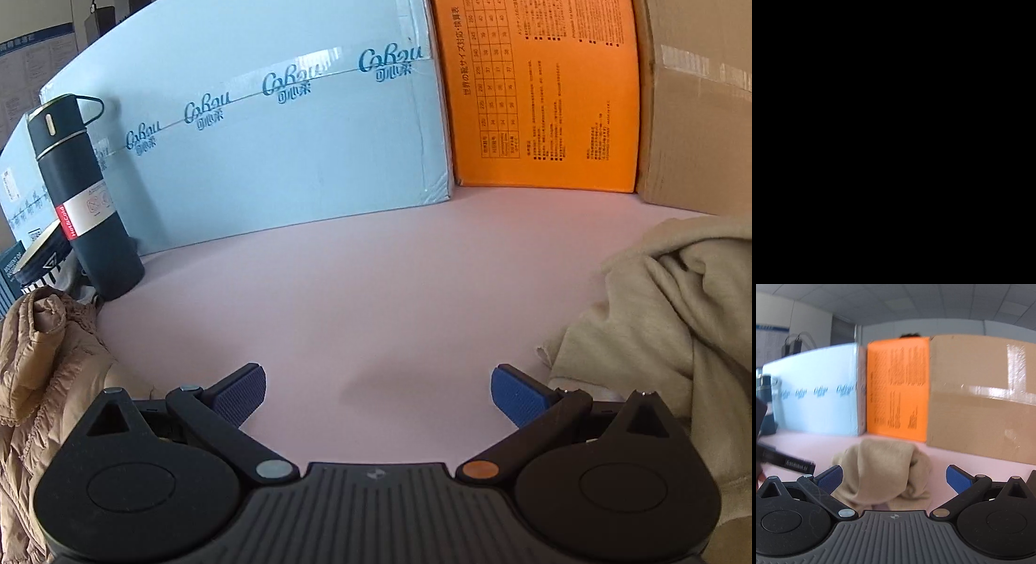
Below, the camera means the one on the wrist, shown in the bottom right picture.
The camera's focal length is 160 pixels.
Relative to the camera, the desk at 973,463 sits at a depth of thirty-two centimetres.
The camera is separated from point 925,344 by thirty-nine centimetres.
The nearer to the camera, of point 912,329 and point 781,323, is point 781,323.
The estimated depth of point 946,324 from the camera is three hundred twenty-seven centimetres.
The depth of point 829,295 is two hundred four centimetres.
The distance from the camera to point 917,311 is three hundred two centimetres.
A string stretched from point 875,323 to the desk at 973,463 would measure four hundred fifty centimetres.
